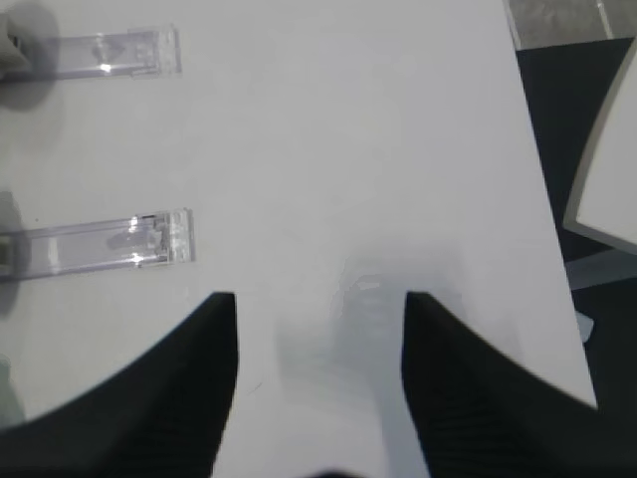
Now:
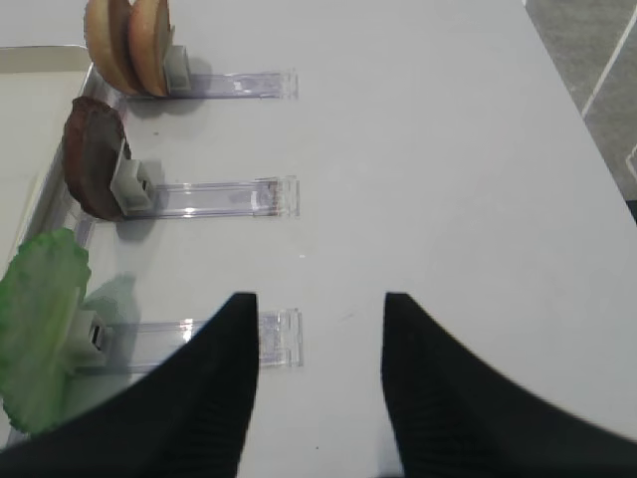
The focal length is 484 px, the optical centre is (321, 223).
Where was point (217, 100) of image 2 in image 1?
[70, 81]
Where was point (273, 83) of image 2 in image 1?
[144, 47]
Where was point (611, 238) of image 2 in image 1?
[529, 263]
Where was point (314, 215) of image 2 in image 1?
[213, 260]
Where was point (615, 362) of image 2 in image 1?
hidden
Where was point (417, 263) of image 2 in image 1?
[330, 314]
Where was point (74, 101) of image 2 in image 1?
out of view
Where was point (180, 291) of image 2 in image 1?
[67, 377]
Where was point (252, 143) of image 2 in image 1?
[127, 154]
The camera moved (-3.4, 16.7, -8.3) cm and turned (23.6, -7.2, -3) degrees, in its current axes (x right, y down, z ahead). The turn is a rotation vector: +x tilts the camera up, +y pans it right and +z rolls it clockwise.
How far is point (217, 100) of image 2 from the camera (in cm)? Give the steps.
Same point in image 1: (70, 81)
Lens distortion: small
Corrected for the turn = (70, 81) rotated by (-23.6, 7.2, 3) degrees = (153, 276)
Disparity in y = 276 - 100 = 176 px
Pixels from centre = 276 - 223 = 53 px
Depth = (focal length * move down - pixels from centre * move ahead) / disparity = (484 * 16.7 - 53 * (-8.3)) / 176 = (8082.8 - (-439.9)) / 176 = 8522.7 / 176 = 48.4 cm
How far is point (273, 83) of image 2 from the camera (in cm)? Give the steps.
Same point in image 1: (144, 47)
Lens distortion: small
Corrected for the turn = (144, 47) rotated by (-23.6, 7.2, 3) degrees = (223, 250)
Disparity in y = 250 - 83 = 167 px
Pixels from centre = 250 - 223 = 27 px
Depth = (focal length * move down - pixels from centre * move ahead) / disparity = (484 * 16.7 - 27 * (-8.3)) / 167 = (8082.8 - (-224.1)) / 167 = 8306.9 / 167 = 49.7 cm
